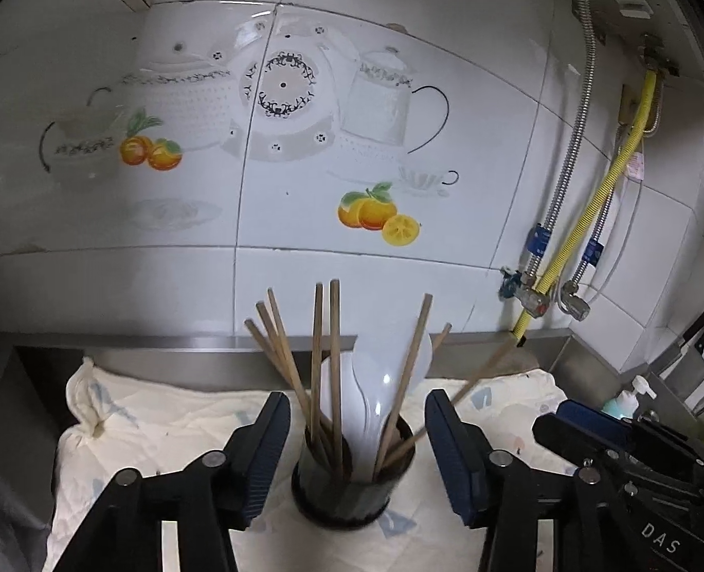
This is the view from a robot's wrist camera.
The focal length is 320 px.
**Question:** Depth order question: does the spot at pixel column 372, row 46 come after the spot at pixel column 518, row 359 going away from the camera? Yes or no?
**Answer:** no

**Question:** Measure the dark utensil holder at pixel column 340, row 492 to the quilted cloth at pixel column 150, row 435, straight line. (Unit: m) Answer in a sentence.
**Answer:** The dark utensil holder at pixel column 340, row 492 and the quilted cloth at pixel column 150, row 435 are 0.248 metres apart.

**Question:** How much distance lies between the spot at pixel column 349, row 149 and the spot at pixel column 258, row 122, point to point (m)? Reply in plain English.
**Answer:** Straight-line distance, the spot at pixel column 349, row 149 to the spot at pixel column 258, row 122: 0.091 metres.

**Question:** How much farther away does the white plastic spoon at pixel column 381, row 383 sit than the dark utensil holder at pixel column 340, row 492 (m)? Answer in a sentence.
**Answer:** Subtracting the depth of the dark utensil holder at pixel column 340, row 492 from that of the white plastic spoon at pixel column 381, row 383 gives 0.057 metres.

